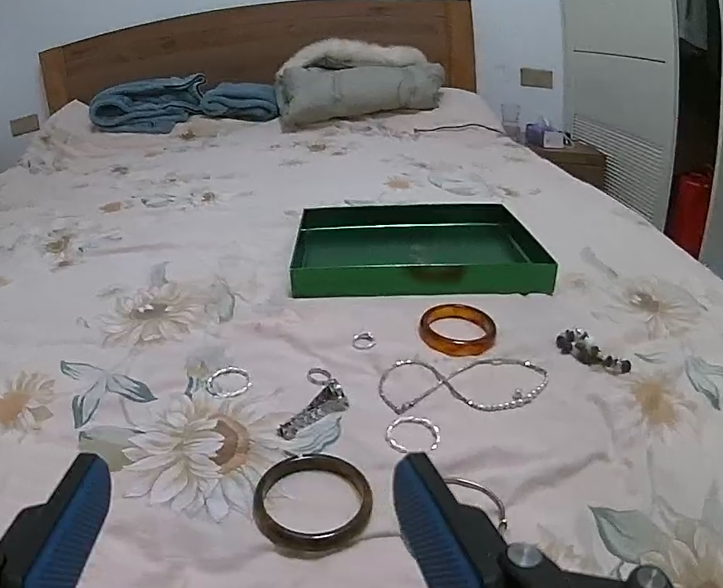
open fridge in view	False
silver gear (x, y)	Not visible
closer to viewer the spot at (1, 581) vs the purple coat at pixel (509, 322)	Not in view
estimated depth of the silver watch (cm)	36.3
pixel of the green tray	(424, 279)
